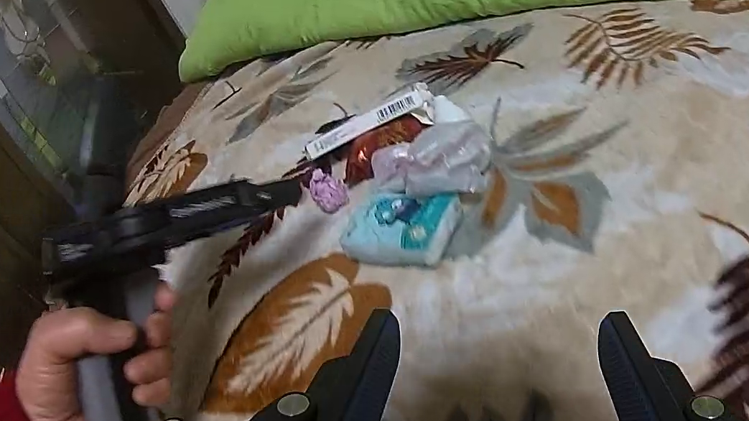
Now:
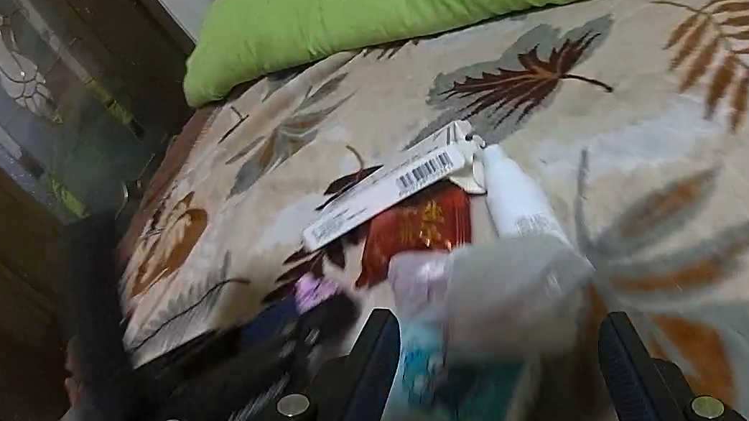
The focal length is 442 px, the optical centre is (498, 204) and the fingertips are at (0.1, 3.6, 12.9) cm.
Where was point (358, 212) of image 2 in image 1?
[349, 131]
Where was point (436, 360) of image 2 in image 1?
[398, 202]
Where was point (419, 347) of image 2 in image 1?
[386, 199]
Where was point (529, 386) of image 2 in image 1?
[452, 216]
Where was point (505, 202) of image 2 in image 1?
[446, 119]
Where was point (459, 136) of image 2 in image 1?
[419, 88]
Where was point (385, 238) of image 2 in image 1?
[367, 145]
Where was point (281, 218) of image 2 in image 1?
[279, 149]
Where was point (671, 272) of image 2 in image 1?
[546, 160]
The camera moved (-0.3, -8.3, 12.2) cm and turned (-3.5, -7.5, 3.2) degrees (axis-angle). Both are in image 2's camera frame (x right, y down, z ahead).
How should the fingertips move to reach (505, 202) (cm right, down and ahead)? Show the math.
In image 1: (446, 119)
Lens distortion: small
With the camera's turn undone = (446, 119) rotated by (3.5, 7.5, -3.2) degrees = (498, 93)
Disparity in y = 93 − 202 = -109 px
Pixels from centre = 93 − 204 = -111 px
Depth = (focal length × move down − pixels from centre × move ahead) ÷ disparity = (442 × (-8.3) − (-111) × 12.2) ÷ (-109) = (-3668.6 − (-1354.2)) ÷ (-109) = -2314.4 ÷ (-109) = 21.2 cm
Right of the camera = (x − centre x) × depth ÷ focal length = (505 − 498) × 21.2 ÷ 442 = 0.3 cm
Down from the camera = (y − centre y) × depth ÷ focal length = (202 − 204) × 21.2 ÷ 442 = -0.1 cm
From the fingertips = (right, down, depth) − fingertips = (0.3, -0.1, 21.2) − (0.1, 3.6, 12.9) = (0.2, -3.7, 8.3) cm
Would the fingertips close on that exact spot? no
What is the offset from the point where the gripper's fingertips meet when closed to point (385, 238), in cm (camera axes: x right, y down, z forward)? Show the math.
In image 1: (367, 145)
Lens distortion: small
With the camera's turn undone = (367, 145) rotated by (3.5, 7.5, -3.2) degrees = (423, 125)
Disparity in y = 125 − 238 = -113 px
Pixels from centre = 125 − 204 = -79 px
Depth = (focal length × move down − pixels from centre × move ahead) ÷ disparity = (442 × (-8.3) − (-79) × 12.2) ÷ (-113) = (-3668.6 − (-963.8)) ÷ (-113) = -2704.8 ÷ (-113) = 23.9 cm
Right of the camera = (x − centre x) × depth ÷ focal length = (385 − 498) × 23.9 ÷ 442 = -6.1 cm
Down from the camera = (y − centre y) × depth ÷ focal length = (238 − 204) × 23.9 ÷ 442 = 1.8 cm
From the fingertips = (right, down, depth) − fingertips = (-6.1, 1.8, 23.9) − (0.1, 3.6, 12.9) = (-6.2, -1.8, 11.0) cm
Would the fingertips close on that exact spot? no
